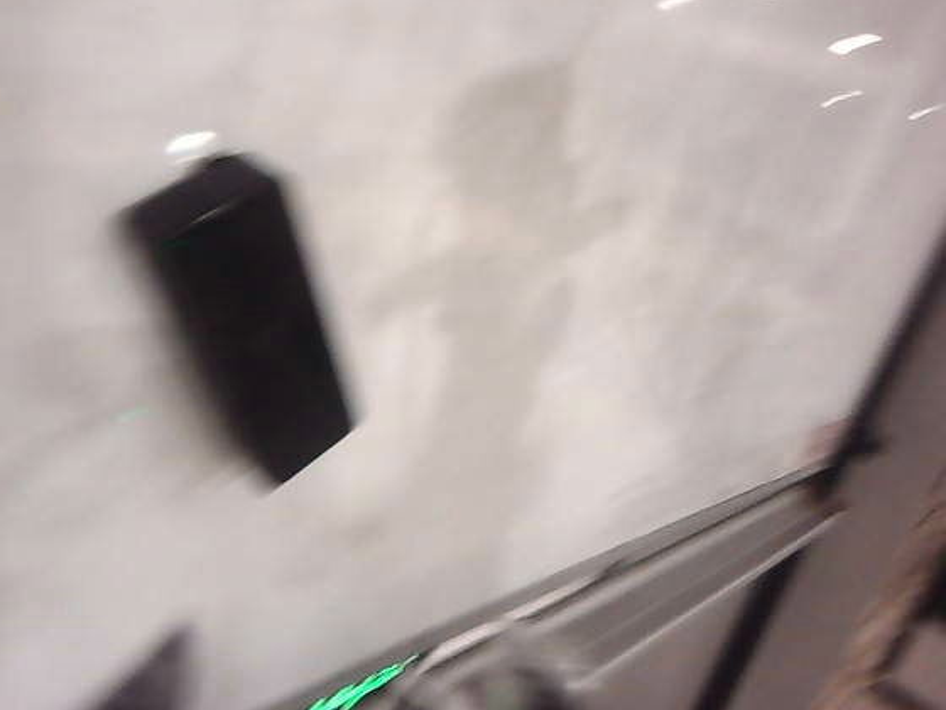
the whiteboard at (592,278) horizontal side vs hand	right
the black eraser forward offset from the fingertips along the gripper's pointing direction	0.16 meters
the black eraser offset left or right of the jaws	0.05 meters left
the whiteboard along-axis distance ahead of gripper	0.34 meters
